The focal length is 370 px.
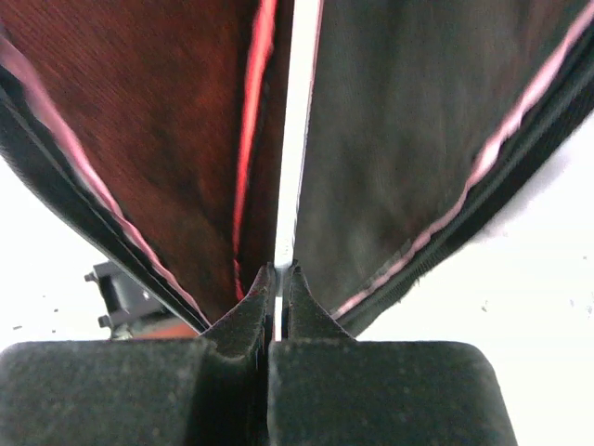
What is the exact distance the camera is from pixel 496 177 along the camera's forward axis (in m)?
0.134

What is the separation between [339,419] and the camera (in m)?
0.030

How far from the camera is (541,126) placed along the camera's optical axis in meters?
0.117

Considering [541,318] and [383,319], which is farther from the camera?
[383,319]

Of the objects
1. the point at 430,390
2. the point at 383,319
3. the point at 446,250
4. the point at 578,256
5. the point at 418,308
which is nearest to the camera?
the point at 430,390

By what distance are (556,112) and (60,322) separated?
1.283 ft

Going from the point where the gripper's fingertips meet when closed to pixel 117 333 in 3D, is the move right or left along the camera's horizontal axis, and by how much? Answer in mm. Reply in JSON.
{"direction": "left", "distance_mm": 175}

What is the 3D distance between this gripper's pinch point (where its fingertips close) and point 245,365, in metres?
0.105

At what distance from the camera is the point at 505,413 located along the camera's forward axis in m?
0.031

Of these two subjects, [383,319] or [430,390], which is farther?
[383,319]

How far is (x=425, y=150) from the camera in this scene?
0.498ft

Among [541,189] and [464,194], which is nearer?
[541,189]

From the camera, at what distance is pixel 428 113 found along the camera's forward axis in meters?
0.143

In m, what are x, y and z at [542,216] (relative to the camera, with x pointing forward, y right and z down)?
(0.127, 0.086, -0.003)

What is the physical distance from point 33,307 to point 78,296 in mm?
36

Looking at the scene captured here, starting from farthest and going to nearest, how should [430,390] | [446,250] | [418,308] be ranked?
[418,308] > [446,250] > [430,390]

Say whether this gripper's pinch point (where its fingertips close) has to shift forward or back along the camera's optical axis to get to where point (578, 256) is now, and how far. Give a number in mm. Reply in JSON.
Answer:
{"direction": "back", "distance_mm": 28}

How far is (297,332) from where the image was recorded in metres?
0.080

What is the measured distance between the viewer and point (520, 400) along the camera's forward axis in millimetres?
156

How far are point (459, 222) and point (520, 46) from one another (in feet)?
0.224

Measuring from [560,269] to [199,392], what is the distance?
0.448ft

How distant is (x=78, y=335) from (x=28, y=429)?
366mm

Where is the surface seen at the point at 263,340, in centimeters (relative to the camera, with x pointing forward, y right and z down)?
(7.8, -0.8, 2.5)

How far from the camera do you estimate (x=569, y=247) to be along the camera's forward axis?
12.2cm

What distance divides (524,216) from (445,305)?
6.2 centimetres

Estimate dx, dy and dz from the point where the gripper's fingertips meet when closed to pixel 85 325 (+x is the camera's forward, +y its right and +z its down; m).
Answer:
(0.189, -0.194, 0.075)

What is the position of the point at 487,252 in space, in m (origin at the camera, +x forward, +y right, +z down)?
(0.149, 0.078, 0.011)
